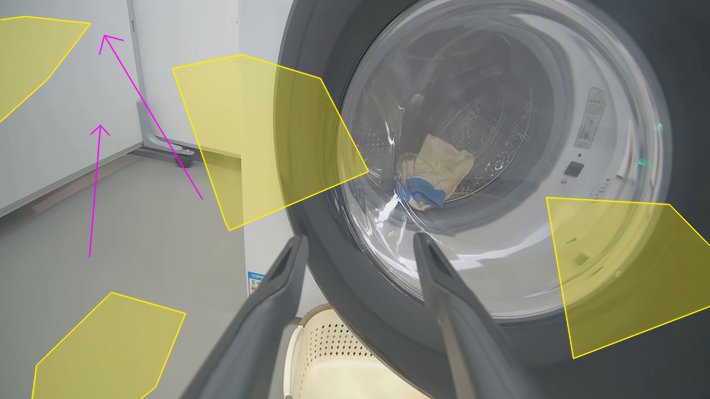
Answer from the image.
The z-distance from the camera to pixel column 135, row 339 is 0.423 m.
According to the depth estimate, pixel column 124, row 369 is 0.386 m from the camera.
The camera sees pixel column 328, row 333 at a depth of 0.453 m.
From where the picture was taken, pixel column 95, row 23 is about 0.629 m away.
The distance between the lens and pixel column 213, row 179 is 0.858 m.
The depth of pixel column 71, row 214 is 0.609 m.
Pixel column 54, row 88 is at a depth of 0.583 m.
